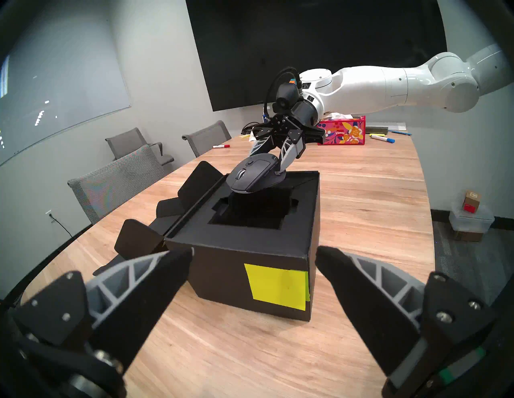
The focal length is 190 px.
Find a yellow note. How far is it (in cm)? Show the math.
Location: (278, 286)
Opposite edges: (249, 284), (308, 291)
Apparent size = √((308 − 249)² + (291 − 284)²) = 59 px
Real size ≈ 8.0 cm
Depth = focal length × real size / apparent size = 190 × 8.0 / 59 = 25.8 cm
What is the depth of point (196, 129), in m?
1.99
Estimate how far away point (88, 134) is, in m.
1.90
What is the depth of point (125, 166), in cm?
91.5
